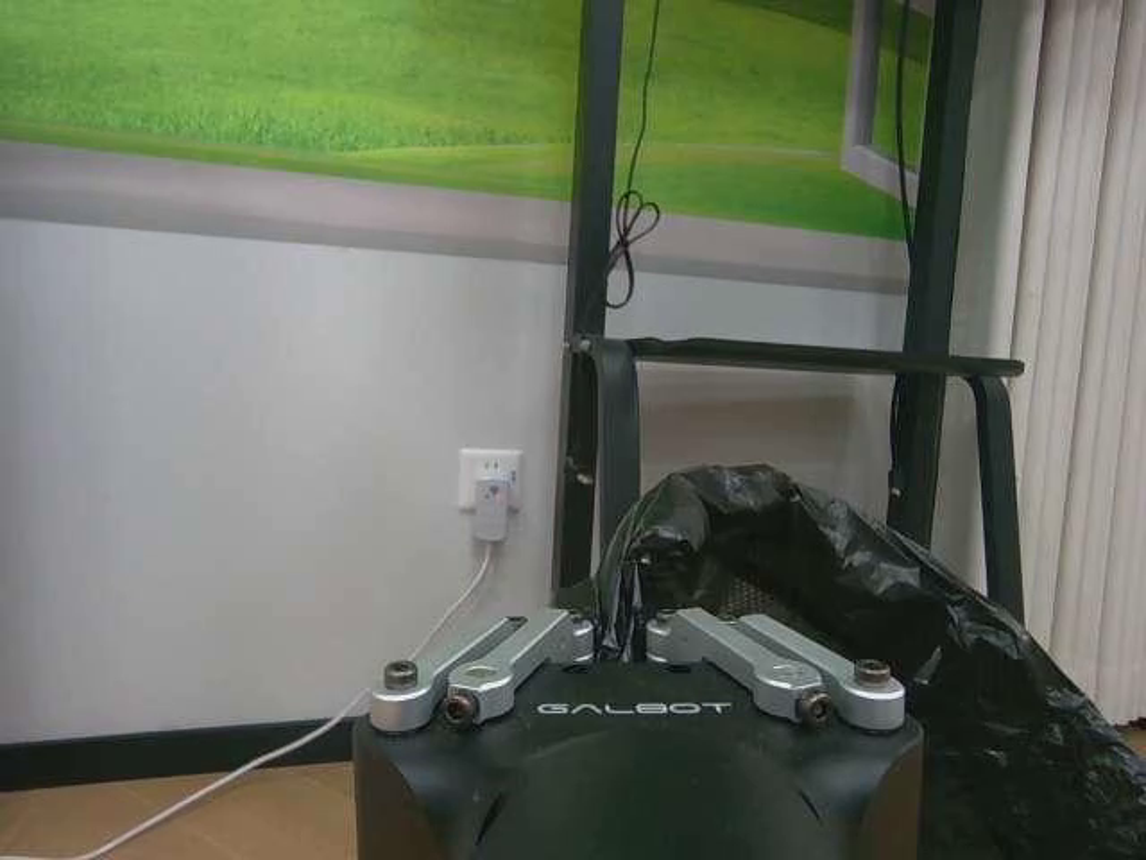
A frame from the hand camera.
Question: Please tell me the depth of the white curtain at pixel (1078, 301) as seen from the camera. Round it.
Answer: approximately 40 in

